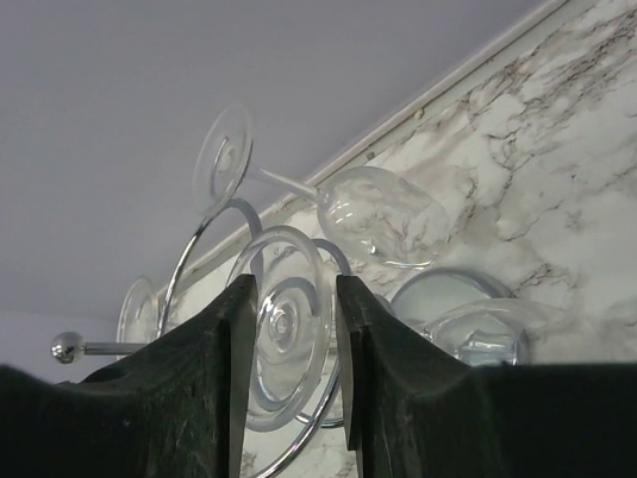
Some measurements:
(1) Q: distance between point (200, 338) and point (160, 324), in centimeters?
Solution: 22.4cm
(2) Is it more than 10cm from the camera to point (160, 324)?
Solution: yes
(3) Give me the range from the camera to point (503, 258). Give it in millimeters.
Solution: 383mm
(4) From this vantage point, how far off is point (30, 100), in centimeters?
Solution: 44.1cm
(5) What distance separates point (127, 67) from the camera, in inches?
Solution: 16.5in
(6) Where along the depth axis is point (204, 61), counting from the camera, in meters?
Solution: 0.424m
